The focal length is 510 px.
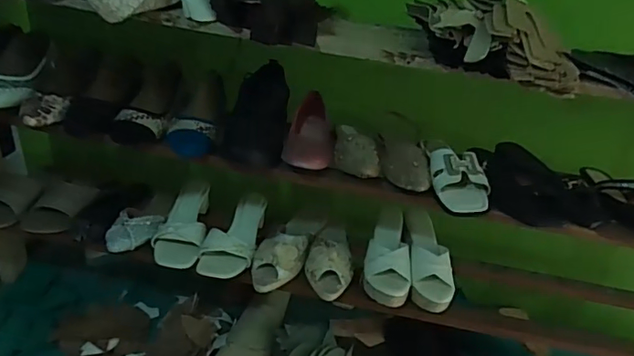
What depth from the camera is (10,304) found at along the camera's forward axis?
106.8 cm

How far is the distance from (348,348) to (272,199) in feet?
1.22

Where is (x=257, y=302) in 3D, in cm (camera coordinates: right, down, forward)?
(-13.3, 27.8, 114.5)

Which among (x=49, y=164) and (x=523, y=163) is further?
(x=49, y=164)

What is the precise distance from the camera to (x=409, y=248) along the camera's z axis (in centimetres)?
94.8

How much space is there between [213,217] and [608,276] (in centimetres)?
89.0

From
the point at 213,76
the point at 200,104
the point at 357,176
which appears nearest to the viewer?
the point at 357,176

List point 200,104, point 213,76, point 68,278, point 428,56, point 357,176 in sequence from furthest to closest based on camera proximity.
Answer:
point 68,278 → point 213,76 → point 200,104 → point 357,176 → point 428,56

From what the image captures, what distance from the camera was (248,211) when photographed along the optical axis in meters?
1.02

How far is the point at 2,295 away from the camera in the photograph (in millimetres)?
1090

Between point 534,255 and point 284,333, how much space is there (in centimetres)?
63.3

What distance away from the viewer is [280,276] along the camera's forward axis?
2.948 feet

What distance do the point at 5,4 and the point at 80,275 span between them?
61.3 centimetres

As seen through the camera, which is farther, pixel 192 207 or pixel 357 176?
pixel 192 207

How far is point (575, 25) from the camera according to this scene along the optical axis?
38.91 inches

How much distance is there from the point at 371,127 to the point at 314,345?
450mm

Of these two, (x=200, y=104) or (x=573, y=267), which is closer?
(x=200, y=104)

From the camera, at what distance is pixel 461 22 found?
2.269 ft

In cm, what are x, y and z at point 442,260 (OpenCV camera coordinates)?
(22.8, 15.0, 93.3)

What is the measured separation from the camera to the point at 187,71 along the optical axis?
3.227 ft

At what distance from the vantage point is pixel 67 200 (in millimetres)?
1007

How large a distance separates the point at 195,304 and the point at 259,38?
646mm

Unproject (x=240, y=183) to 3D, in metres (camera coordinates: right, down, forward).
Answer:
(-0.169, 0.013, 1.139)
